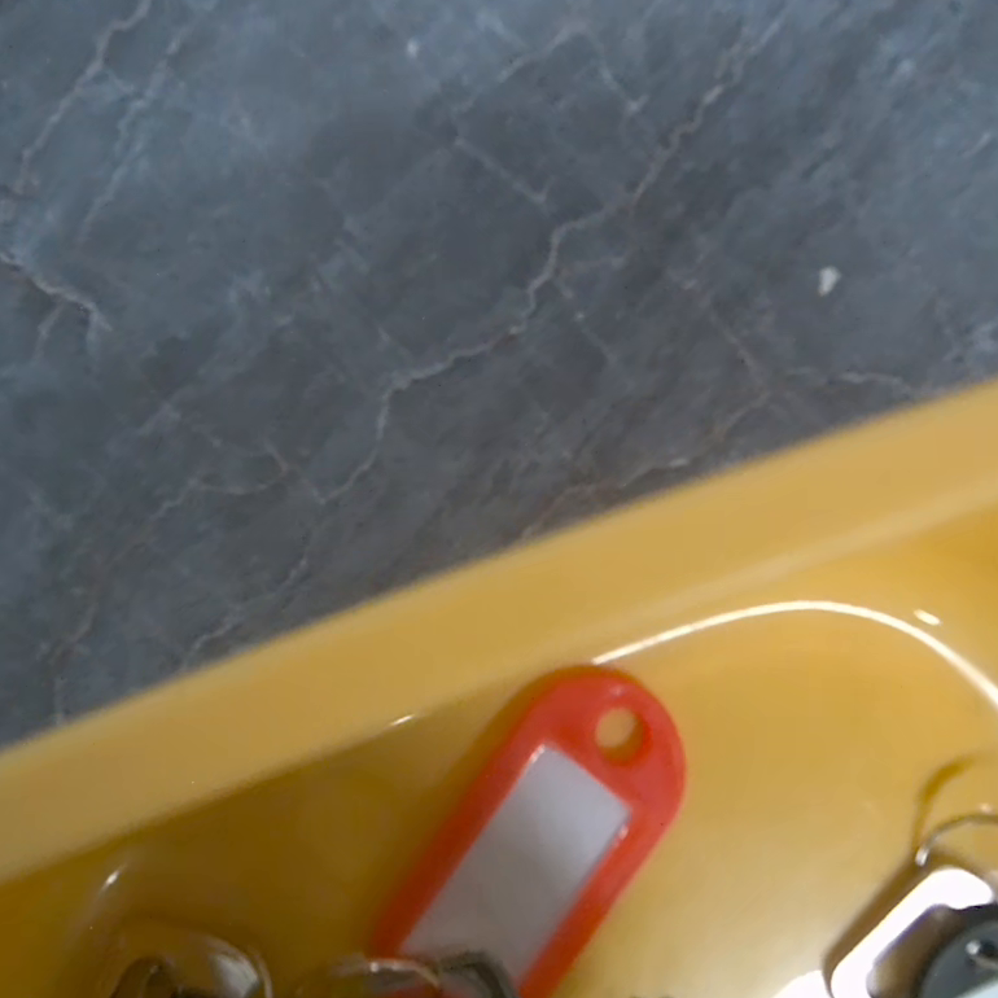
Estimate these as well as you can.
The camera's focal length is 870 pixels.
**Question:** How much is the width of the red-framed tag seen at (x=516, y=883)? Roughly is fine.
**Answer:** About 2 cm across.

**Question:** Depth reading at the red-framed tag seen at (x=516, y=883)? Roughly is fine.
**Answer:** 11 cm or so.

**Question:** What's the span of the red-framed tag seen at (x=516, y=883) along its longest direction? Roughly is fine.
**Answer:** Probably 4 cm.

